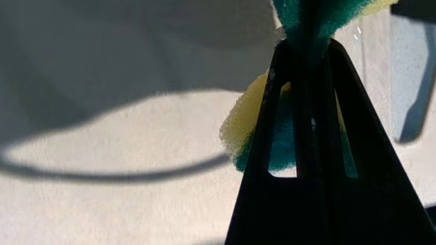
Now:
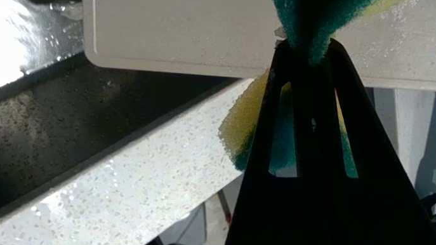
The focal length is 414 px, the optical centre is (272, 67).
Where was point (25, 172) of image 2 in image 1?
out of view
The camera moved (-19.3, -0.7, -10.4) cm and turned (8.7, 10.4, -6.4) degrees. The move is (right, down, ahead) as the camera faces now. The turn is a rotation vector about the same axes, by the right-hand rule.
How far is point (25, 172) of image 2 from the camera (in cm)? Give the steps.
In image 1: out of view, so can't triangulate
Depth ≈ 33.4 cm
